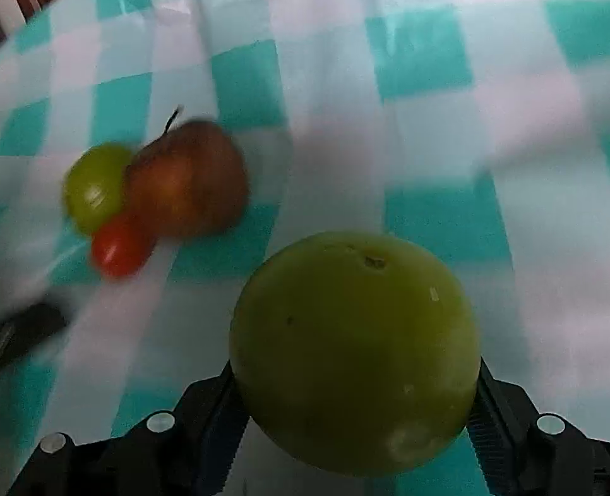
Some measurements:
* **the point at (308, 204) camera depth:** 0.196 meters
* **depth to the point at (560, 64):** 0.152 meters
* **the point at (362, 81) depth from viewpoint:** 0.202 meters
